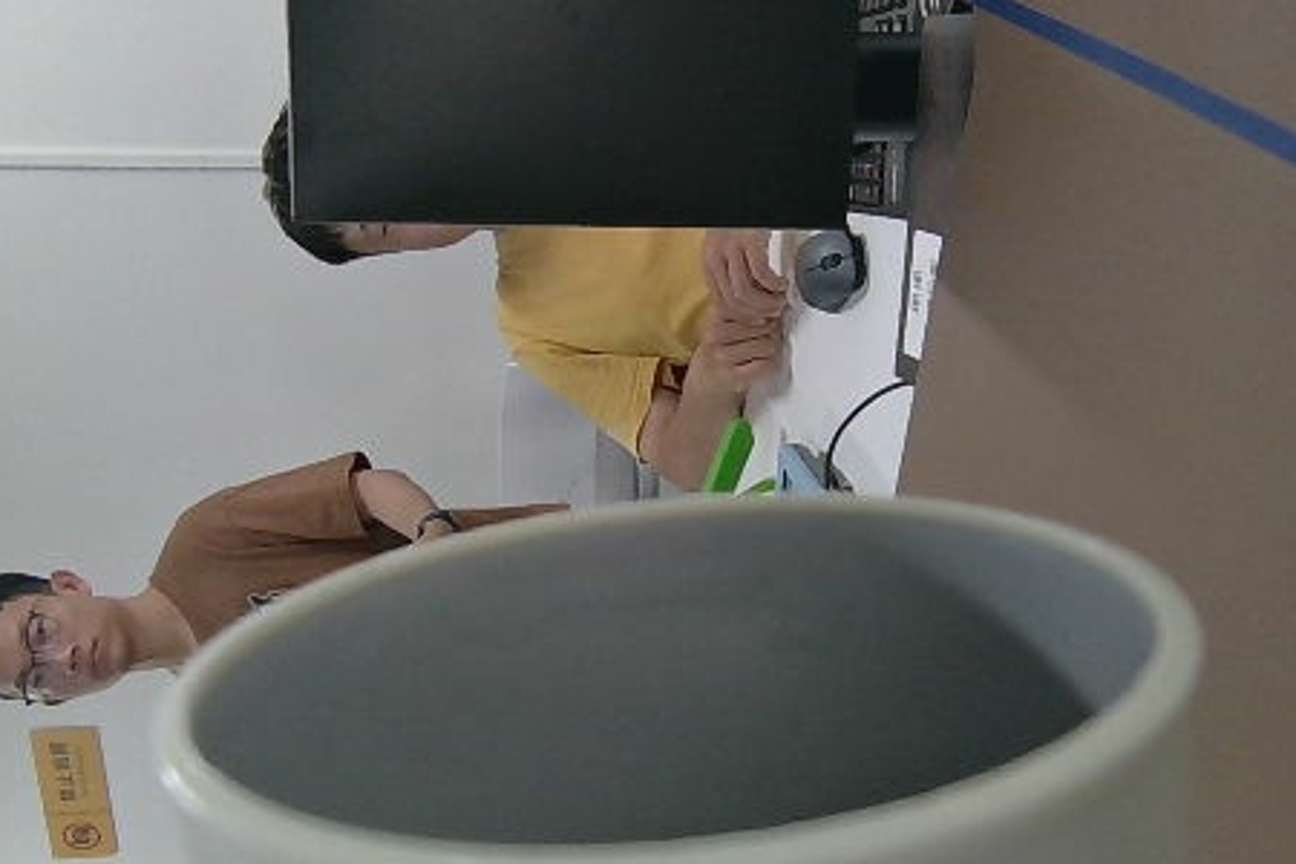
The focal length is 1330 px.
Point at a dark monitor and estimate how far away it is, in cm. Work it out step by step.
Pixel: (571, 4)
Opposite edges: (289, 8), (853, 8)
Size in pixels = 853 - 289 = 564 px
Physical size ≈ 31.2 cm
Distance = focal length × physical size / size in pixels = 1330 × 31.2 / 564 = 73.6 cm
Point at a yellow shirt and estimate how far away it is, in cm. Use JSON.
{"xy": [603, 306], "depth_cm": 158.1}
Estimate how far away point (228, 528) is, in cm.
205.1
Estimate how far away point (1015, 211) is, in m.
0.641
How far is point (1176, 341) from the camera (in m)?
0.519
